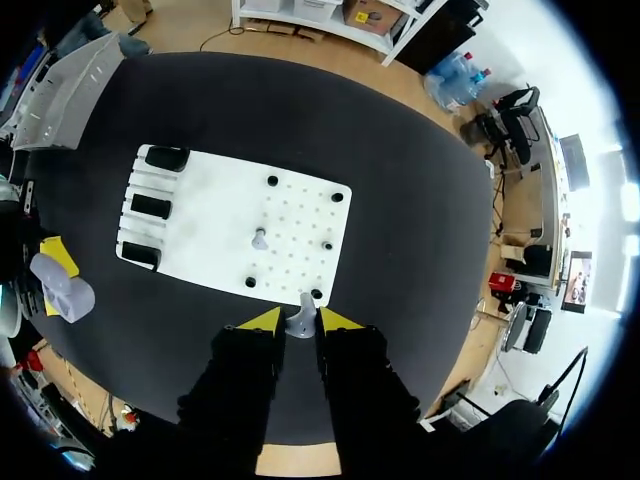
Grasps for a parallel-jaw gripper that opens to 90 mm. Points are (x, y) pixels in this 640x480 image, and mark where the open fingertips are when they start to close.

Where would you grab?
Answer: [[152, 224], [159, 189]]

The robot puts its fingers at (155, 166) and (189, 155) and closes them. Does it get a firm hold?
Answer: No

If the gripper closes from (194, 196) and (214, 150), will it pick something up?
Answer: No

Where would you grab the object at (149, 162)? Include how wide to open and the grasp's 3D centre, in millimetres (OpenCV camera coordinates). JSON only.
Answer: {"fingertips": [[165, 180], [179, 143]], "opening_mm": 49, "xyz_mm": [-164, -87, 207]}

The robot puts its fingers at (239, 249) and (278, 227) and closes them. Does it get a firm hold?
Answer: Yes

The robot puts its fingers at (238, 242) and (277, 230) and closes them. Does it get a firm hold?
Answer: Yes

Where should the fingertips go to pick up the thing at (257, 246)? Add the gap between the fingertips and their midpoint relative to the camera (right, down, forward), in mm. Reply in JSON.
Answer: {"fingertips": [[243, 238], [276, 238]], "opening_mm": 38, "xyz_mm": [-53, 5, 232]}

